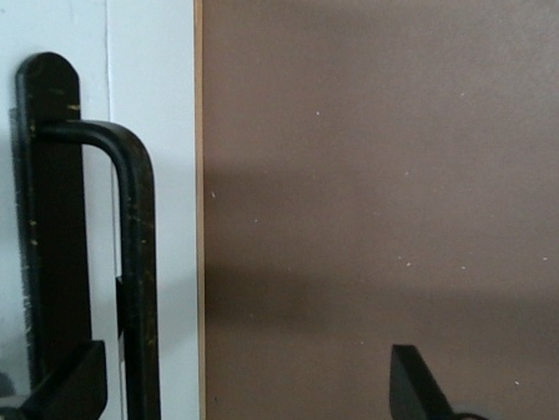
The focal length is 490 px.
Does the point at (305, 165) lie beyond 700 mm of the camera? No
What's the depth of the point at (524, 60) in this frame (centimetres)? About 27 cm
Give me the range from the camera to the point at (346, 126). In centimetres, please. About 29 cm
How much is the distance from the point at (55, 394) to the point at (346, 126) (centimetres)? About 22 cm
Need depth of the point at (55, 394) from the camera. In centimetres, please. About 12 cm
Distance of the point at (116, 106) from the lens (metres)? About 0.20 m
